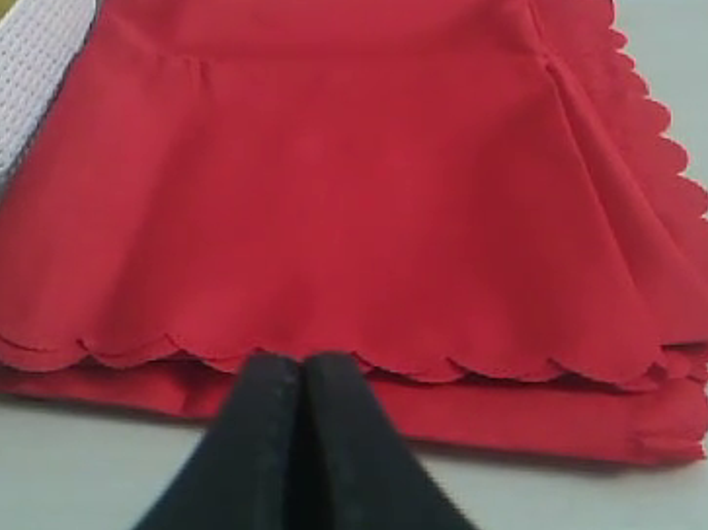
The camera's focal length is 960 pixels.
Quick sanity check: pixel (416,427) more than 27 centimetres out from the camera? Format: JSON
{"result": true}

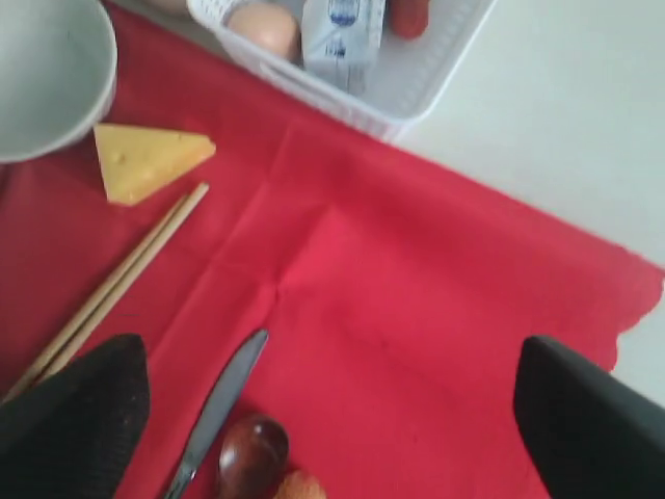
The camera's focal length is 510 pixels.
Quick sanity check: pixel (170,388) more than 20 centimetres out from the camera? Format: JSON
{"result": true}

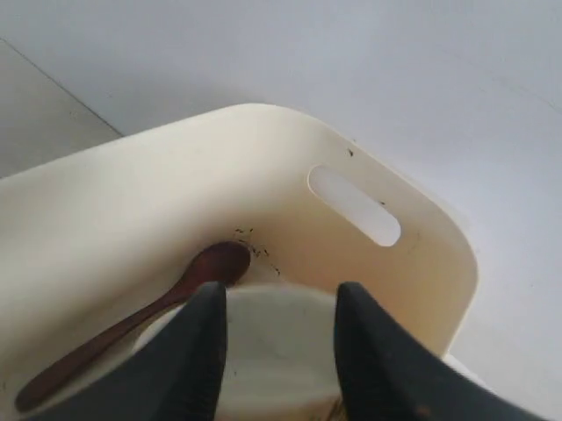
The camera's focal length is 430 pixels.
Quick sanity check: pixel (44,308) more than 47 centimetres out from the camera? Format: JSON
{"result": false}

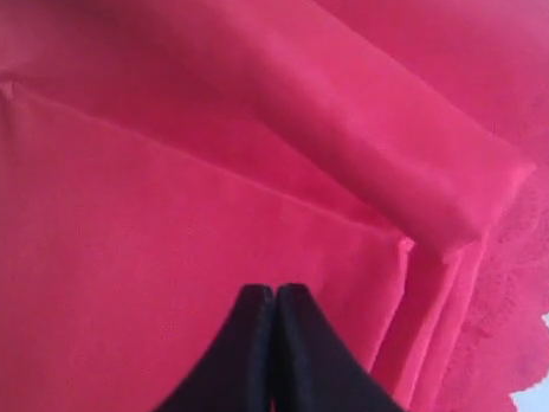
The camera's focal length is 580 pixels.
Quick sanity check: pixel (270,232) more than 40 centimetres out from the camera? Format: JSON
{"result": false}

